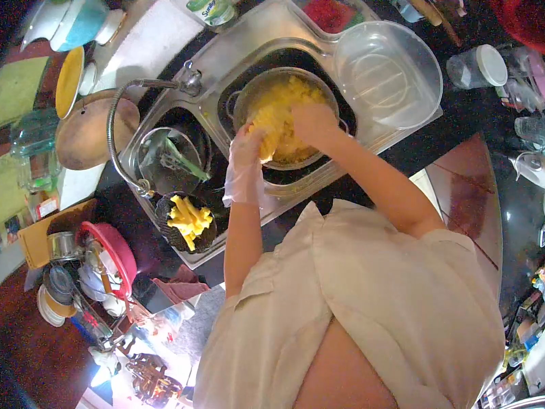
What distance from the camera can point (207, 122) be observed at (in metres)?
0.49

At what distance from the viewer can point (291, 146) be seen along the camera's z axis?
0.54 metres

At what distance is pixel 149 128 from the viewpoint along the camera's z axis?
20.37 inches

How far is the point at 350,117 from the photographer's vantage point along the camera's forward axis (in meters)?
0.43

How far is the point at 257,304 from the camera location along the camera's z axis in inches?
9.03

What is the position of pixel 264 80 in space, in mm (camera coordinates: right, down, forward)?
(-27, -315, 466)

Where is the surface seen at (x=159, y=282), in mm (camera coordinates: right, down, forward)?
(-485, 324, 748)

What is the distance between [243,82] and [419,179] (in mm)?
1189

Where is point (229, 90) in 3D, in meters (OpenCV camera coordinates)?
(-0.115, -0.289, 0.469)

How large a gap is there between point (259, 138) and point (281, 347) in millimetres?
358

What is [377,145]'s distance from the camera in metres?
0.41

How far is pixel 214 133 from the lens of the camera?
49.9cm

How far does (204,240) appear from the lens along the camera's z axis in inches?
24.24

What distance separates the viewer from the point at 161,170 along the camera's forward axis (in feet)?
2.15

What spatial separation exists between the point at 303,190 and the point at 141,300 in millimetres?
1085
